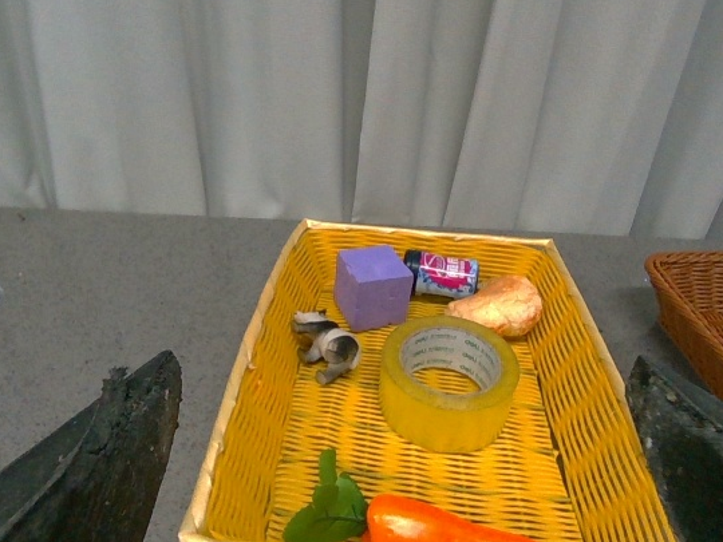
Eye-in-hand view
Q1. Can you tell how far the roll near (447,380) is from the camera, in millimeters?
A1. 481 mm

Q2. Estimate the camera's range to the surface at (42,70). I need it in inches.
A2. 24.3 in

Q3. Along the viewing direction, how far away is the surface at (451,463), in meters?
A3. 0.406 m

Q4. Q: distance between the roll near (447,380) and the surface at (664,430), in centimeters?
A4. 40.0 cm

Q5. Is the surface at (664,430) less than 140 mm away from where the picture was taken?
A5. Yes

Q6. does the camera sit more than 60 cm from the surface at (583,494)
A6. No

